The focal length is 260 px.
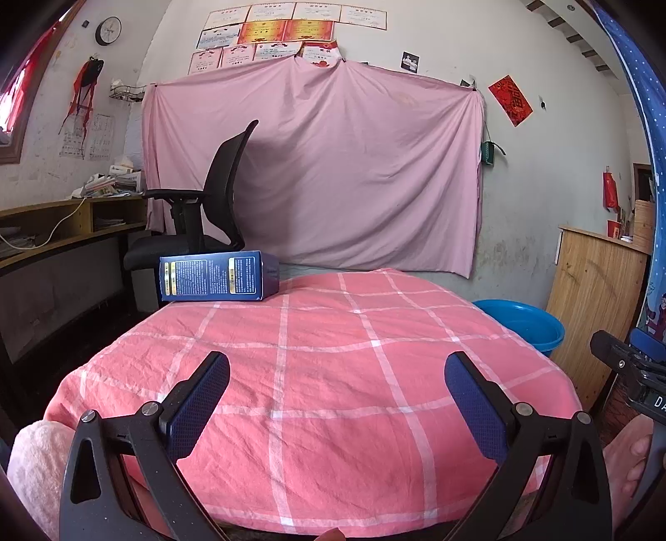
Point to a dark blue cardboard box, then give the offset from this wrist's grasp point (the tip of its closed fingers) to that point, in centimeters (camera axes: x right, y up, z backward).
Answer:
(219, 276), offset (-17.1, 4.1, -22.2)

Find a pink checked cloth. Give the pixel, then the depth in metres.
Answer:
(325, 375), 0.223 metres

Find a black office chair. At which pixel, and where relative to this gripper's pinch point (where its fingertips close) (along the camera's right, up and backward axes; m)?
(200, 221), offset (-0.411, 0.217, -0.562)

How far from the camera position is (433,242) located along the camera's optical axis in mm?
1274

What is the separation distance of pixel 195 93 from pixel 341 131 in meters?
0.82

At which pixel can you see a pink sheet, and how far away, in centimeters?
[316, 175], 113.5 centimeters

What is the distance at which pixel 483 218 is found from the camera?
4.224ft

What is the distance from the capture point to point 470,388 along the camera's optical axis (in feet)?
0.27

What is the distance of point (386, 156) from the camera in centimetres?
113.6

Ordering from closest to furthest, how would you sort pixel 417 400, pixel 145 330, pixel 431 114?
1. pixel 417 400
2. pixel 145 330
3. pixel 431 114

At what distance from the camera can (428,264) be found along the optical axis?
131.3 cm

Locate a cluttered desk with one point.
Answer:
(63, 225)

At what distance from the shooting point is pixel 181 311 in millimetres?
314

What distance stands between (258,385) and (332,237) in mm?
1064

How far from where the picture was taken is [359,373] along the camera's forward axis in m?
0.23

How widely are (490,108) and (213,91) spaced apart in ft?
5.24

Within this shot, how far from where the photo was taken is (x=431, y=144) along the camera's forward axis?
3.677 ft

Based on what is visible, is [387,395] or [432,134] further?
[432,134]

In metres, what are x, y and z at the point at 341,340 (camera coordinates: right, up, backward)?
(0.008, -0.067, -0.282)

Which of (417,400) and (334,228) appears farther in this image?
(334,228)

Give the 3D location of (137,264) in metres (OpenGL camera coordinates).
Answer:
(-0.615, 0.049, -0.626)

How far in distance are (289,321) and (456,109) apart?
1442 millimetres
